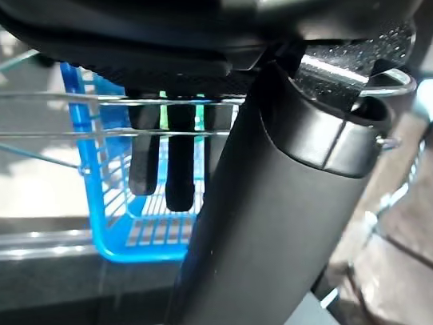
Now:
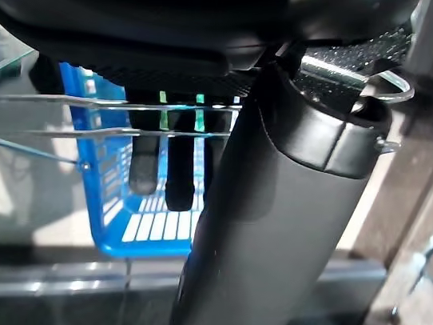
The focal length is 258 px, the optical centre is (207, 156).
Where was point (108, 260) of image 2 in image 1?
[85, 226]
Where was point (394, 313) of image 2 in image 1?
[349, 266]
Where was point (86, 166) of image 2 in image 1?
moved
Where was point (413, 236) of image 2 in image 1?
[365, 197]
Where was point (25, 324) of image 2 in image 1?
[9, 285]
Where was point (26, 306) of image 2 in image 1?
[8, 269]
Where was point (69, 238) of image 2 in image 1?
[46, 208]
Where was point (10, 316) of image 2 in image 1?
out of view
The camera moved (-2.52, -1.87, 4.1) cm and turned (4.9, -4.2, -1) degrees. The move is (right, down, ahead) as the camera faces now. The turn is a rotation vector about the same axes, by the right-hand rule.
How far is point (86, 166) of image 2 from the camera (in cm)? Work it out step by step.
Same point in image 1: it moved, so can't triangulate
Depth ≈ 28.0 cm
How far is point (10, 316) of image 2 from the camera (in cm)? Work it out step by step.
Same point in image 1: out of view, so can't triangulate
Depth ≈ 48.1 cm
